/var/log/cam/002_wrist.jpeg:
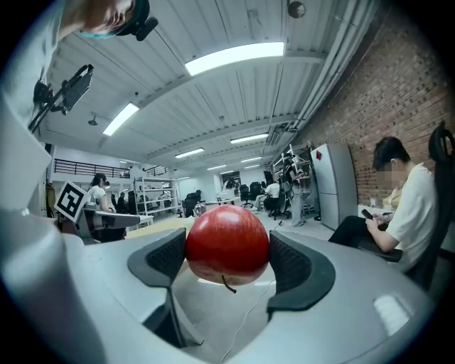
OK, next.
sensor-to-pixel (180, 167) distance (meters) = 5.0
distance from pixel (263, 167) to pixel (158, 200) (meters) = 5.0
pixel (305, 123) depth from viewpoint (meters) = 2.5
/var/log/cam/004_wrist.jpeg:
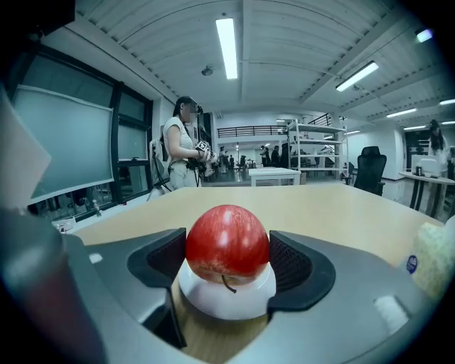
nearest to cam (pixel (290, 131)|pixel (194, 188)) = pixel (194, 188)
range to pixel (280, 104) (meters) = 2.7
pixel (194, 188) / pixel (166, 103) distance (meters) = 2.7
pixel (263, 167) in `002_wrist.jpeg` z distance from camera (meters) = 5.3
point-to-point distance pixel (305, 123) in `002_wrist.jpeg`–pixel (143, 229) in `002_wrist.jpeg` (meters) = 4.1
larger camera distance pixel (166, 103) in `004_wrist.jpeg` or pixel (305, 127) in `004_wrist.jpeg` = pixel (305, 127) in `004_wrist.jpeg`
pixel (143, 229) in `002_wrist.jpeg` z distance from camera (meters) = 1.0
